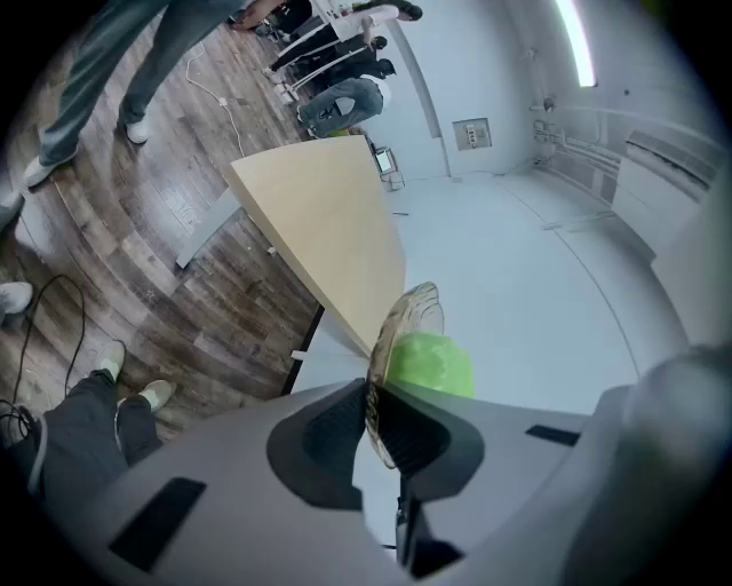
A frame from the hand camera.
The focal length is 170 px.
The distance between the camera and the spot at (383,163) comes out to 90.1 in.
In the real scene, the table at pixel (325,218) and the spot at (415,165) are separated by 115.3 in, point to point.
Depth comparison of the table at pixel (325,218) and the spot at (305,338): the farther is the spot at (305,338).
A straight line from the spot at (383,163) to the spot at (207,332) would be 115.6 in long.
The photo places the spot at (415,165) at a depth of 96.5 in.
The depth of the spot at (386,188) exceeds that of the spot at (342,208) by 89.6 in.
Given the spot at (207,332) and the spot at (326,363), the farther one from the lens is the spot at (326,363).
